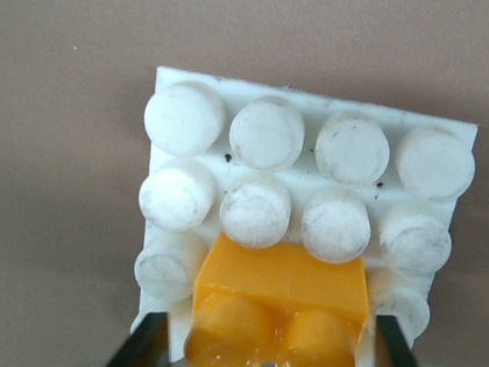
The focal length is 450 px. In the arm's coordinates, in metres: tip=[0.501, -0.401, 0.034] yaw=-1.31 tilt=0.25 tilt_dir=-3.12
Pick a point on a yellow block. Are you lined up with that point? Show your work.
Yellow block: pixel (280, 326)
Going straight down, the gripper lands at: (272, 333)
Offset right in the image ≈ 0.004 m
Offset up in the image ≈ 0.006 m
Image right, in the arm's axes = (cos(yaw), sin(yaw)) = (cos(-1.31), sin(-1.31)) = (0.258, -0.966)
Image up, in the arm's axes = (-sin(yaw), cos(yaw)) = (0.966, 0.258)
Move = offset right × image right + offset up × image up = 0.004 × (0.258, -0.966) + 0.006 × (0.966, 0.258) = (0.007, -0.002) m
New position = tip + move = (0.501, -0.401) + (0.007, -0.002) = (0.508, -0.403) m
Distance to move = √(0.007² + (-0.002)²) = 0.007 m
Lined up (within 0.02 m)? 0.007 < 0.02, so yes
